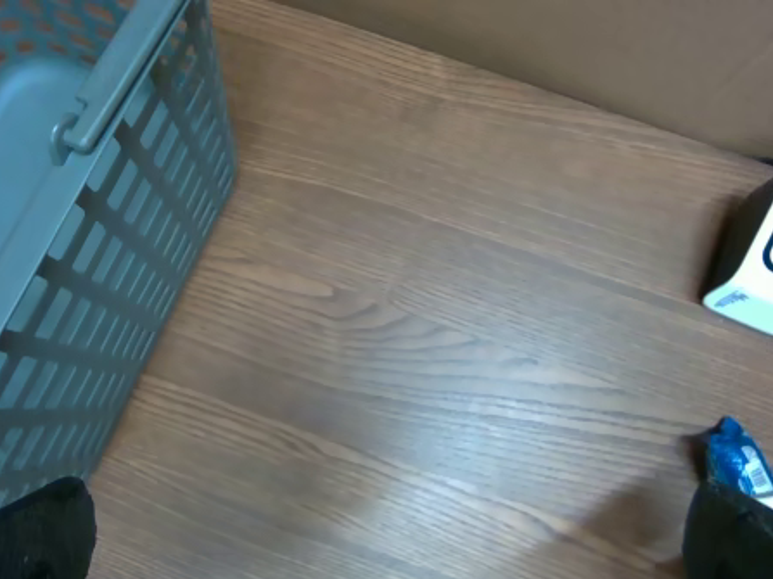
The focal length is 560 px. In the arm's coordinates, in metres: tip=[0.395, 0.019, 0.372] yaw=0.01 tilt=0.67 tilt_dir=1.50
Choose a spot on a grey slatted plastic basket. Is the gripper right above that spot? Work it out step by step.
Grey slatted plastic basket: at (18, 227)
Where the gripper would land: (348, 451)
Gap right in the image ≈ -0.132 m
Gap up in the image ≈ 0.088 m
Image right, in the arm's axes = (cos(yaw), sin(yaw)) = (cos(0.01), sin(0.01)) = (1.000, 0.010)
Image up, in the arm's axes = (-sin(yaw), cos(yaw)) = (-0.010, 1.000)
Move = gap right · image right + gap up · image up = -0.132 · (1.000, 0.010) + 0.088 · (-0.010, 1.000) = (-0.133, 0.087) m
Target = tip + move = (0.395, 0.019) + (-0.133, 0.087) = (0.262, 0.106) m
Distance to move = √((-0.133)² + 0.087²) = 0.159 m
Lined up (within 0.02 m)? 0.159 ≥ 0.02, so no
